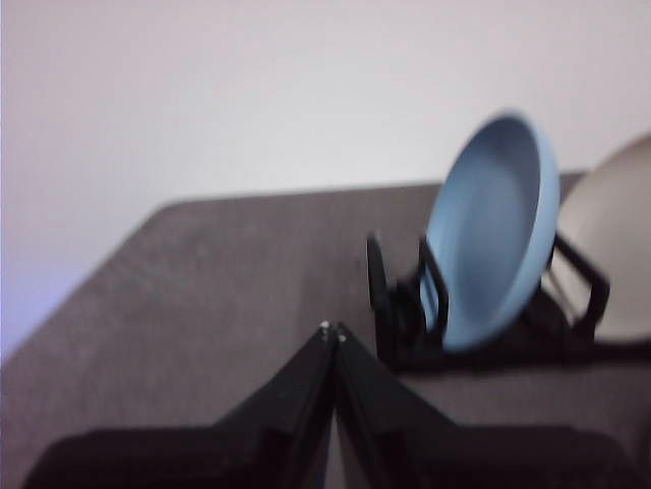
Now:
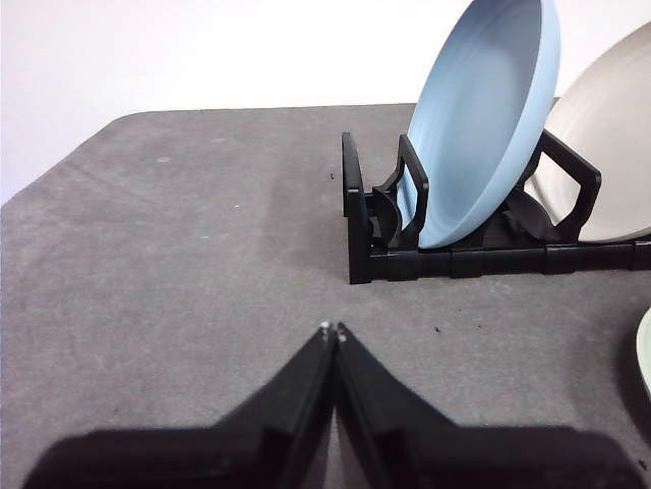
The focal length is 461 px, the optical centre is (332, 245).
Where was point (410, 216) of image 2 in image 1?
[433, 315]
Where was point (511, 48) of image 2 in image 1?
[517, 167]
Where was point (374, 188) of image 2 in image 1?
[399, 284]
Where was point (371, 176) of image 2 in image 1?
[395, 267]
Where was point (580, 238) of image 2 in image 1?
[595, 341]
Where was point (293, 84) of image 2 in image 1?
[319, 171]
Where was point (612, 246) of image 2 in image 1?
[627, 345]
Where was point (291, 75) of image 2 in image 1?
[317, 164]
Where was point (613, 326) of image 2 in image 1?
[631, 429]
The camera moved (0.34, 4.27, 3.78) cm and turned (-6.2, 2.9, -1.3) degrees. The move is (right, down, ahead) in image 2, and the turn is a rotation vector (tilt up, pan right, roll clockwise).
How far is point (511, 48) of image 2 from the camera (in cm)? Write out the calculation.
In image 1: (517, 167)
Lens distortion: small
With the camera's turn undone = (517, 167) rotated by (6.2, -2.9, 1.3) degrees = (497, 121)
Parallax in y = 121 - 48 = 73 px
Pixels from centre = 121 - 245 = -124 px
Depth = (focal length · move down - pixels from centre · move ahead) / parallax = (461 · 4.27 - (-124) · 3.78) / 73 = (1968.47 - (-468.72)) / 73 = 2437.19 / 73 = 33.4 cm
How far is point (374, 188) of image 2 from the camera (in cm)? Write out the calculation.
In image 1: (399, 284)
Lens distortion: small
With the camera's turn undone = (399, 284) rotated by (6.2, -2.9, 1.3) degrees = (375, 235)
Parallax in y = 235 - 188 = 47 px
Pixels from centre = 235 - 245 = -10 px
Depth = (focal length · move down - pixels from centre · move ahead) / parallax = (461 · 4.27 - (-10) · 3.78) / 47 = (1968.47 - (-37.8)) / 47 = 2006.27 / 47 = 42.7 cm
